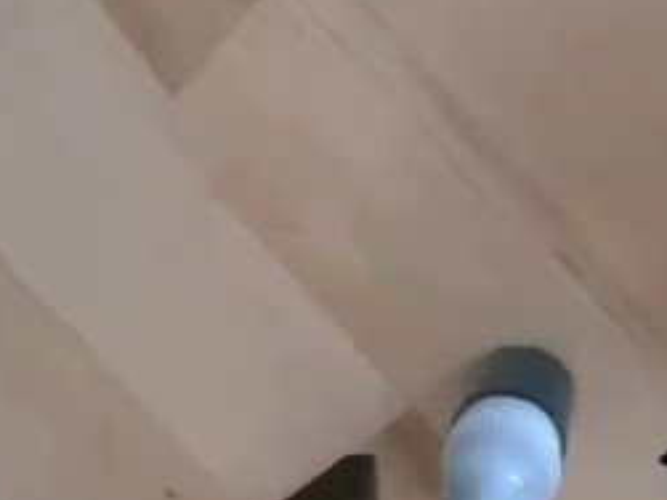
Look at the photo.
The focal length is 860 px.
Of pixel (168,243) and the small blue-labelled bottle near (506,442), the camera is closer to the small blue-labelled bottle near (506,442).
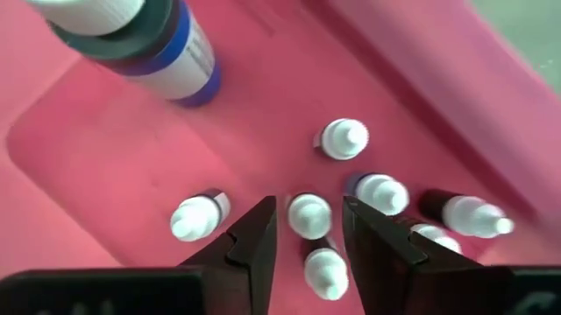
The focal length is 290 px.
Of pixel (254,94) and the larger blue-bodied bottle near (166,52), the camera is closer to the larger blue-bodied bottle near (166,52).
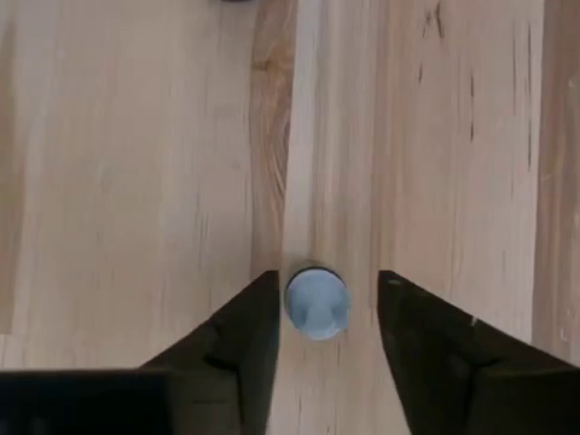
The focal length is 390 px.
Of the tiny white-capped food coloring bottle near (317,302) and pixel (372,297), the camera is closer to the tiny white-capped food coloring bottle near (317,302).
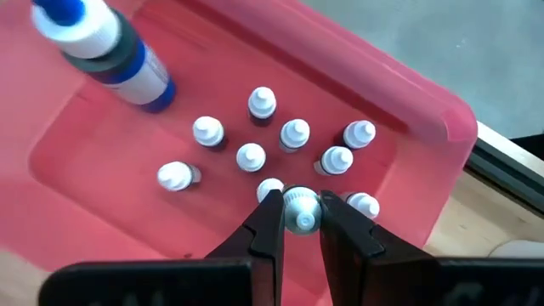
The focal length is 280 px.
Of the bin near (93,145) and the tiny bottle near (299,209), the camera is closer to the tiny bottle.
